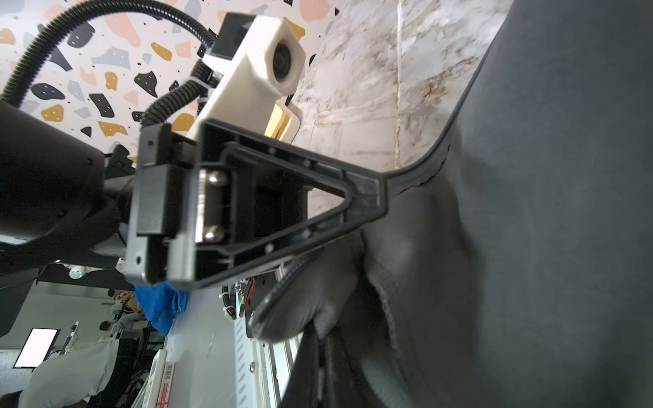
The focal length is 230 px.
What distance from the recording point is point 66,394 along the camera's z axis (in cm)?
153.7

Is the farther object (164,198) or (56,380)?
(56,380)

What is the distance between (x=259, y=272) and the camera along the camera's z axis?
0.308 ft

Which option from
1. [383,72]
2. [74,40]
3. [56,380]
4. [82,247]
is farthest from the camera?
[56,380]

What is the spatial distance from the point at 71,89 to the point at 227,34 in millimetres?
518

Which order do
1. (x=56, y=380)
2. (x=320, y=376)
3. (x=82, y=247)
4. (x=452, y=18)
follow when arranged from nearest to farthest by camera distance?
(x=320, y=376) → (x=82, y=247) → (x=452, y=18) → (x=56, y=380)

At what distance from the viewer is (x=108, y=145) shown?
485mm

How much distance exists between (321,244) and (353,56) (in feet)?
1.067

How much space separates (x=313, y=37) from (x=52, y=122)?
537mm

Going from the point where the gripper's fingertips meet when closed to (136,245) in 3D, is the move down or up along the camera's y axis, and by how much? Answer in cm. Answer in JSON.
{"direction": "up", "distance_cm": 3.5}

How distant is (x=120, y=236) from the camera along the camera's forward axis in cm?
13.4

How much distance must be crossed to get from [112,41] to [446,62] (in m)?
0.550

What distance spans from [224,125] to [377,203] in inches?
2.59

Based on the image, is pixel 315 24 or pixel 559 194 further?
pixel 315 24

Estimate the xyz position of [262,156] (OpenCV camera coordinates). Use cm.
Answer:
(-2.3, -1.7, 9.0)

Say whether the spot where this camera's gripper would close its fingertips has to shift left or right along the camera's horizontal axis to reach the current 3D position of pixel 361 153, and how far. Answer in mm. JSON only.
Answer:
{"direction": "right", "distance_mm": 44}

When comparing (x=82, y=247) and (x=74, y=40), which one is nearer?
(x=82, y=247)

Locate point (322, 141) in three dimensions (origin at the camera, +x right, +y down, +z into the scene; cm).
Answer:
(0.1, -7.8, 31.6)

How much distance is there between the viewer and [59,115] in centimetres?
43.7

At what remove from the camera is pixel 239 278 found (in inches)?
3.43

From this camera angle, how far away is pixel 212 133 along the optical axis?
91 millimetres

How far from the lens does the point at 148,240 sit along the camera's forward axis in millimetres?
88

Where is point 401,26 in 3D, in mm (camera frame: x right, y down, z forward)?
(91, -188, 260)

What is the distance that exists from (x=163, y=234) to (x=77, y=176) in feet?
0.238

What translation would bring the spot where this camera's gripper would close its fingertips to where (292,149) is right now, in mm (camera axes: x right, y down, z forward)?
(-10, -70, -6)

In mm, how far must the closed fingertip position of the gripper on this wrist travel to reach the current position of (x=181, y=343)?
595

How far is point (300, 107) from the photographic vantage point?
1.392 feet
